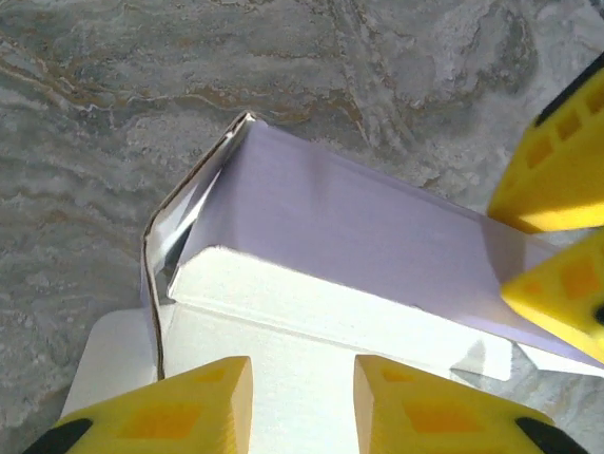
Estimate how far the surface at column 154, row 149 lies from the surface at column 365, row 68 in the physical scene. Estimated: 179mm.
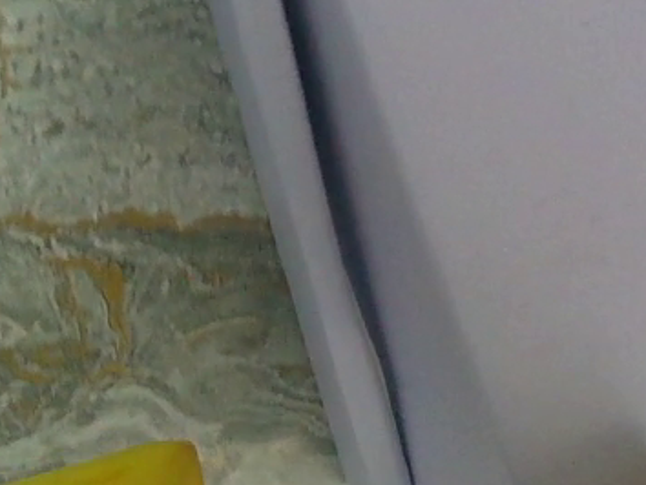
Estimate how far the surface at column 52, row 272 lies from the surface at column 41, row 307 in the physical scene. Estimated: 7mm.
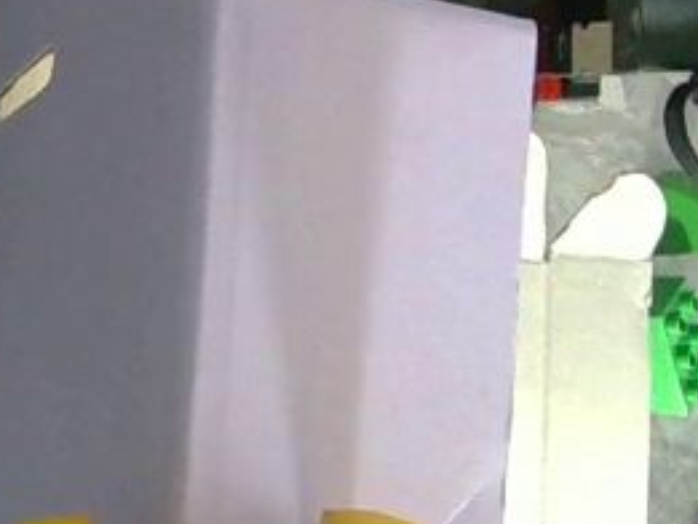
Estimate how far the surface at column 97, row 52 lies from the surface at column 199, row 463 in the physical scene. Estimated: 57mm.
